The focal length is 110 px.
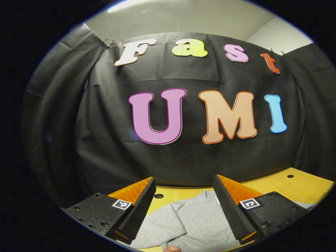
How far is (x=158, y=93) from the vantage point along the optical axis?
1.978 feet

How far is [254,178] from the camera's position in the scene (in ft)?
1.590

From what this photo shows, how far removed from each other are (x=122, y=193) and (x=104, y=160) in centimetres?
65.4

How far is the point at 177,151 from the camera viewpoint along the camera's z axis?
0.554 metres

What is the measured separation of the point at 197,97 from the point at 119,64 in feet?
2.112

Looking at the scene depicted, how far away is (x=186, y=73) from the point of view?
1.911 feet

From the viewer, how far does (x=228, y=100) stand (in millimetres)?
514

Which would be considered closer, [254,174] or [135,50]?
[254,174]

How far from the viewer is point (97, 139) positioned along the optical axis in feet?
2.006

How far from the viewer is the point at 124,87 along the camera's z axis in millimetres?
643

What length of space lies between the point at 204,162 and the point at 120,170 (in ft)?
1.706

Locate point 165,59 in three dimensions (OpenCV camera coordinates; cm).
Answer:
(-3.1, -49.8, 62.0)

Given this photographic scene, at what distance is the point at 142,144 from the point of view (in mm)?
608

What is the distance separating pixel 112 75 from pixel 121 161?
0.665 meters

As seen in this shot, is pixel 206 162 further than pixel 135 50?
No

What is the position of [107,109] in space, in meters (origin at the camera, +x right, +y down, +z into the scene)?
(-0.393, -0.119, 0.638)
